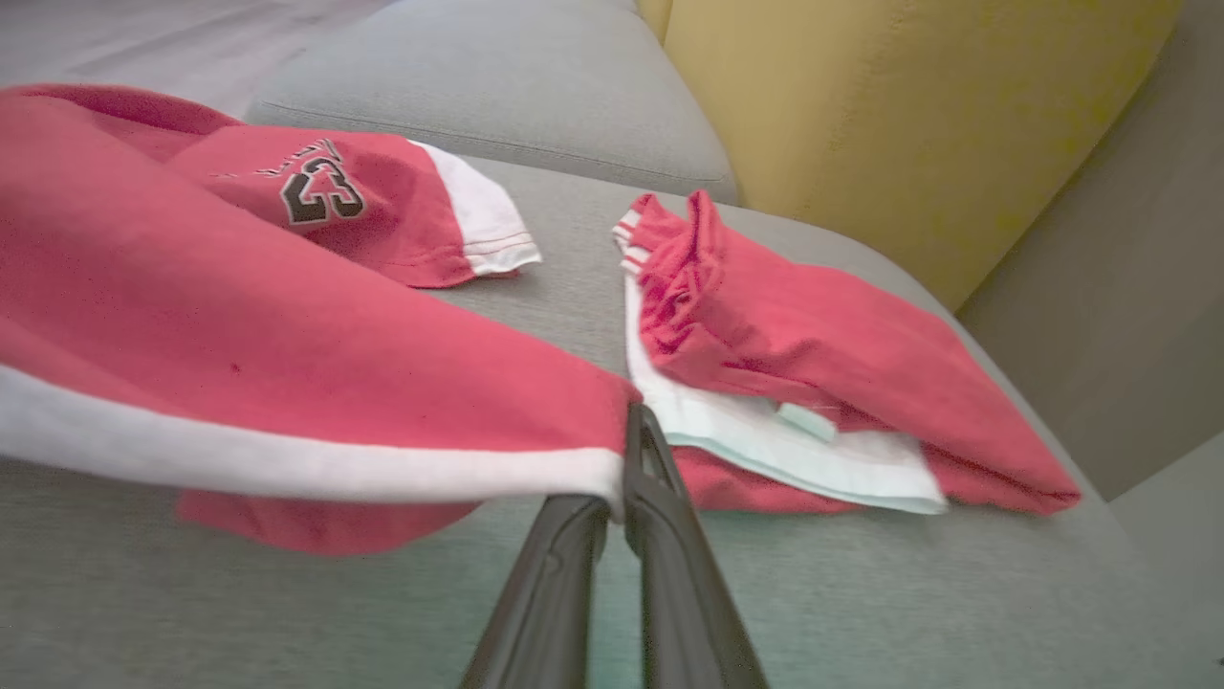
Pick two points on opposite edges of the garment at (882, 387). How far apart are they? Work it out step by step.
Real size: about 23.6 cm
Edge pixels: (625, 252), (1079, 492)
Size in the image = sqrt((1079 - 625)^2 + (492 - 252)^2) = 514 px
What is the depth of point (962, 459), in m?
0.199
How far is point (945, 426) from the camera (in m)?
0.193
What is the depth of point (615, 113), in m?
0.547
